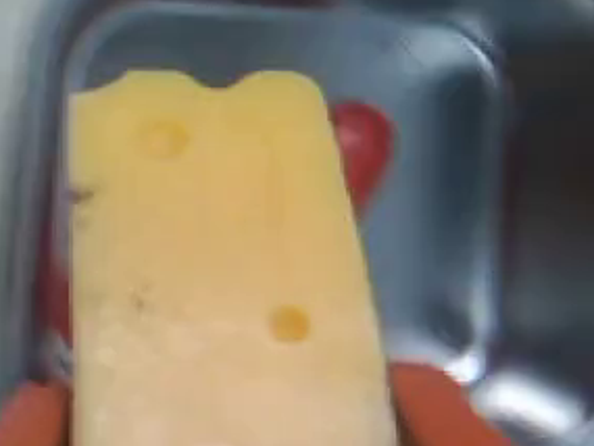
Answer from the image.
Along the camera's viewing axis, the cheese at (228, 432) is 4in out.
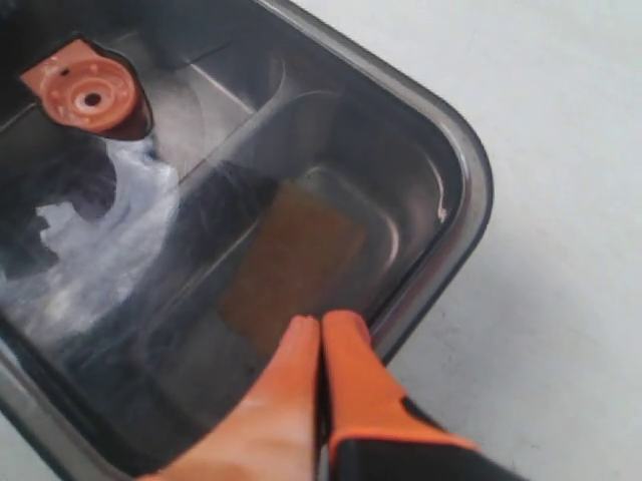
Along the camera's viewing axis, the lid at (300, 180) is 9in out.
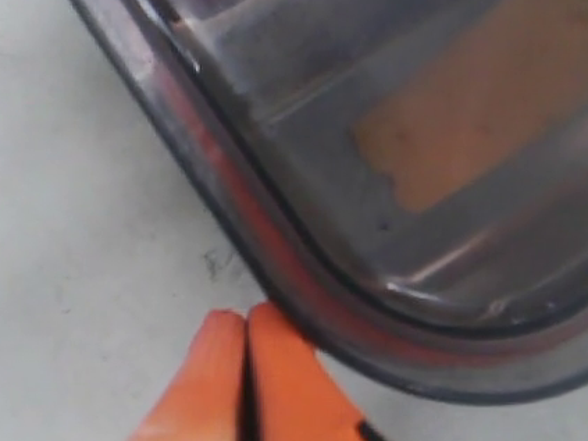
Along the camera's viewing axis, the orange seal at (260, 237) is 5in out.
